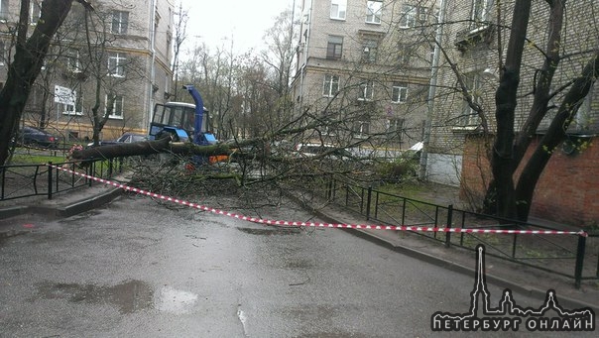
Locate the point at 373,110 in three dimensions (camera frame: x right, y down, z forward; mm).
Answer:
(1917, -1518, 11562)

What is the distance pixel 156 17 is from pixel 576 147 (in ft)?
115

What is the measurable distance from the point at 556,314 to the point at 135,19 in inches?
1399

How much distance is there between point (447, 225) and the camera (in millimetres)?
8031

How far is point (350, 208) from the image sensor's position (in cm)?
1180

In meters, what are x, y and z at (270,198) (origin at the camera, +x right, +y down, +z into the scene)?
(-0.79, 0.80, 12.05)

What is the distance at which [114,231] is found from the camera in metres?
8.17

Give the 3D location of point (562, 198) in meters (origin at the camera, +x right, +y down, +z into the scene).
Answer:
(6.25, 0.71, 10.57)

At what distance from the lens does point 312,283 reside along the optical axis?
5.83 m

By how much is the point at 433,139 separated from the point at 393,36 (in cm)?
710

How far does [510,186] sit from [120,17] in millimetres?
27611

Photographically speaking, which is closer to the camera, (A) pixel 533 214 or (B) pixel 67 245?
(B) pixel 67 245

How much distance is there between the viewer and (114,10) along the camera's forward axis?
1833cm

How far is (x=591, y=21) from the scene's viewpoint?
29.0ft

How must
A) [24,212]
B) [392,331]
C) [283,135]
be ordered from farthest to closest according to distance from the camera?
[283,135] > [24,212] > [392,331]

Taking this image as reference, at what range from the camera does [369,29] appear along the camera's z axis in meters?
37.3

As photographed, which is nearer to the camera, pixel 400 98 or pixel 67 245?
pixel 67 245

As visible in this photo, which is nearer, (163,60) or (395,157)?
(395,157)

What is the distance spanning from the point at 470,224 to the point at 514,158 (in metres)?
1.72

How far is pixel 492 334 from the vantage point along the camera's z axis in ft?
14.8

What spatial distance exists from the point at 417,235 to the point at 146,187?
7199 mm

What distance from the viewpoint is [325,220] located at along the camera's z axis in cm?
1116

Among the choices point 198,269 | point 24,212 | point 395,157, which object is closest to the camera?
point 198,269
